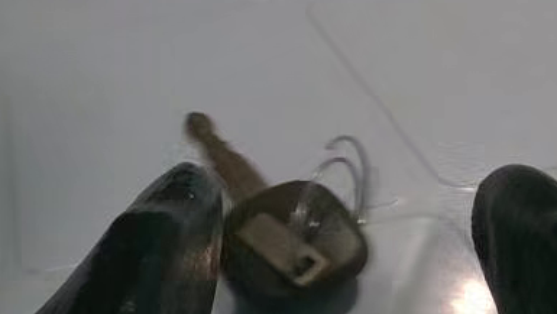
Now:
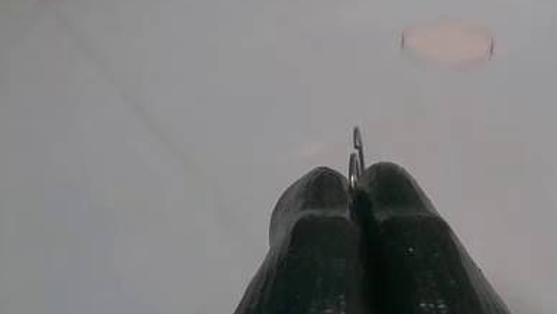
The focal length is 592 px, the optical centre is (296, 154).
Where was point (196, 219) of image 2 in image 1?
[286, 34]
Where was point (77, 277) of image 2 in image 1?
[166, 68]
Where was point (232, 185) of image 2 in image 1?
[326, 10]
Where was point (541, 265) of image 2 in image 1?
out of view
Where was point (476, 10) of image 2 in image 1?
out of view
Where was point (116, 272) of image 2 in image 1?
[203, 68]
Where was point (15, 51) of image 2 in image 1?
out of view
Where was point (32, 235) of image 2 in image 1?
[128, 31]
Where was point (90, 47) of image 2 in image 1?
out of view
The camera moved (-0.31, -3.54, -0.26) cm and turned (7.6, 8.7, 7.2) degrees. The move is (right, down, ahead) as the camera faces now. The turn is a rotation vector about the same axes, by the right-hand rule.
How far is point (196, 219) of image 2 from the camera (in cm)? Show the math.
In image 1: (286, 34)
Lens distortion: small
With the camera's turn undone = (286, 34) rotated by (-7.6, -8.7, -7.2) degrees = (186, 121)
Shift in y = 121 - 219 = -98 px
Pixels from centre = 121 - 154 = -33 px
Depth = (focal length * move down - pixels from centre * move ahead) / shift = (592 * (-3.54) - (-33) * (-0.26)) / (-98) = (-2095.68 - 8.58) / (-98) = -2104.26 / (-98) = 21.5 cm
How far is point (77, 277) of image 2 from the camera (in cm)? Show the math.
In image 1: (166, 68)
Lens distortion: small
With the camera's turn undone = (166, 68) rotated by (-7.6, -8.7, -7.2) degrees = (64, 168)
Shift in y = 168 - 277 = -109 px
Pixels from centre = 168 - 154 = 14 px
Depth = (focal length * move down - pixels from centre * move ahead) / shift = (592 * (-3.54) - 14 * (-0.26)) / (-109) = (-2095.68 - (-3.64)) / (-109) = -2092.04 / (-109) = 19.2 cm
